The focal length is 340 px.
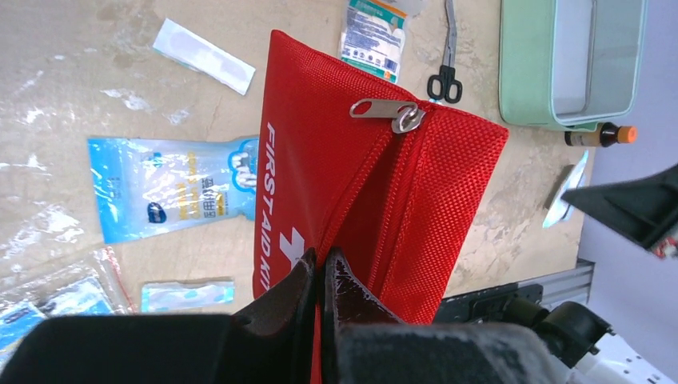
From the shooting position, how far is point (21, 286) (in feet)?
0.938

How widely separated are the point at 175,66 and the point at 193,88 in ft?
0.078

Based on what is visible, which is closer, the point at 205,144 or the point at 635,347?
the point at 205,144

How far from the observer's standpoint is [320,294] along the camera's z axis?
93 mm

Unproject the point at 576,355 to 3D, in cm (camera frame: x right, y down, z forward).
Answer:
(33.1, 22.8, 48.3)

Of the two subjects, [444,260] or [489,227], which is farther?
[489,227]

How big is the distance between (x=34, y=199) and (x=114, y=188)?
2.27 inches

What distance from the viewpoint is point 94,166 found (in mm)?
297

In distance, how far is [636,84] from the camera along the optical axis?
0.579 metres

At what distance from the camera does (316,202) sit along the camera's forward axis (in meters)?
0.132

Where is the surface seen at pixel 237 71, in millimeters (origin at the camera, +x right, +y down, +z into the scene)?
(-106, -122, 339)

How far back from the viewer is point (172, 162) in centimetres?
32.0

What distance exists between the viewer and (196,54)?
1.049 feet

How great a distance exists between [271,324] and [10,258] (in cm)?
33.7

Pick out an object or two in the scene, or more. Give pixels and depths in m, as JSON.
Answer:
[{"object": "brown bottle", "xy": [600, 136], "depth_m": 0.587}, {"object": "pouch", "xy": [360, 184], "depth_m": 0.115}]

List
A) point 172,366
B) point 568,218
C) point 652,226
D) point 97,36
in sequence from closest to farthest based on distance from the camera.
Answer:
point 172,366
point 97,36
point 652,226
point 568,218

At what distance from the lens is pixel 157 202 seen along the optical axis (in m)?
0.317

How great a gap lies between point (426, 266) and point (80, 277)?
0.326m
